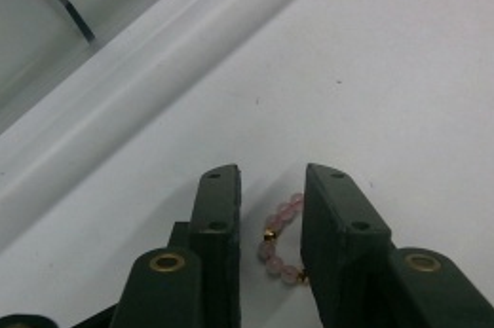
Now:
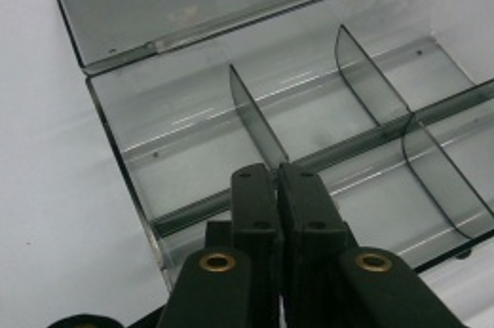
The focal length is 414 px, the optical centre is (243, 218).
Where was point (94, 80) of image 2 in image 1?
out of view
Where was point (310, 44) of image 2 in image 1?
out of view
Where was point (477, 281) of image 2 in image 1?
out of view
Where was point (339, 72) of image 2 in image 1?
out of view
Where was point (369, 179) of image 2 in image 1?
out of view
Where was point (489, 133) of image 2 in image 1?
out of view
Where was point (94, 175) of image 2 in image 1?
out of view
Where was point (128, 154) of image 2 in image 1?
out of view
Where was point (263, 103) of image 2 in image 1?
out of view
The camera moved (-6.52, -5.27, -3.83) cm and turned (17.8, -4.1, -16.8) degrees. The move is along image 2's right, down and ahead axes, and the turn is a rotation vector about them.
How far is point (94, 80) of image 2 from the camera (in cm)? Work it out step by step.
Match in image 1: out of view, so can't triangulate
Depth ≈ 16.4 cm
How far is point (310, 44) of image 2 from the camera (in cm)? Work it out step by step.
Match in image 1: out of view, so can't triangulate
Depth ≈ 20.7 cm
